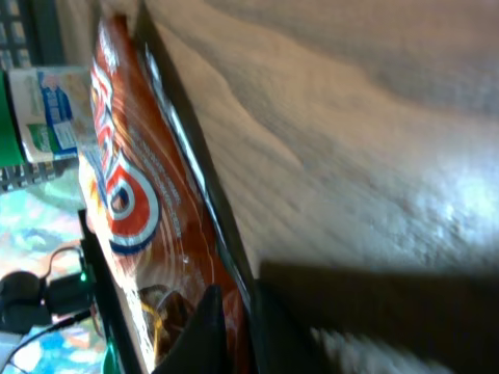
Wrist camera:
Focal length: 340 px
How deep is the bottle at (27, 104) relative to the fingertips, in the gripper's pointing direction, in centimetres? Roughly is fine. approximately 14 cm
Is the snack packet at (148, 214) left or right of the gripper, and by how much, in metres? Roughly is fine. 0.03 m to the left
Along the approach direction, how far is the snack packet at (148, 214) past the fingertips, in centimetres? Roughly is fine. approximately 2 cm
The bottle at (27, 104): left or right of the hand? left
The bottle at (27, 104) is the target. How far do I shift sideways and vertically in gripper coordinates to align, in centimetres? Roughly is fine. 13 cm to the left, 3 cm up
